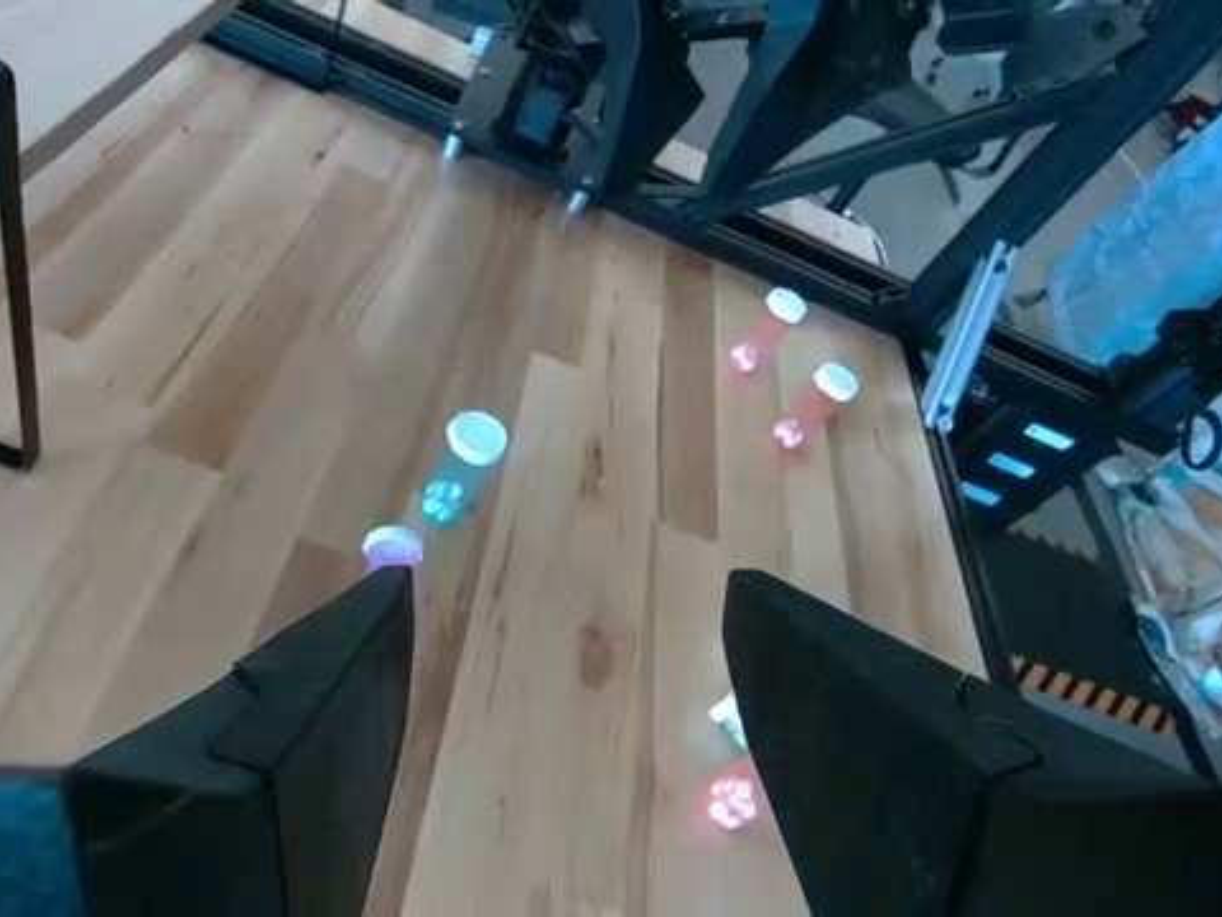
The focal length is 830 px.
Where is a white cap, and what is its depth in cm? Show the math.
Location: (479, 436)
Edges: (450, 420), (503, 455)
Size in the image = √((503 - 450)² + (455 - 420)²) = 64 px
Real size ≈ 2.9 cm
Distance from the camera = focal length · real size / size in the image = 830 · 2.9 / 64 = 37.6 cm
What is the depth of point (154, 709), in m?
0.312
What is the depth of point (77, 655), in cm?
31.4
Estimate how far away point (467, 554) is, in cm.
40.9
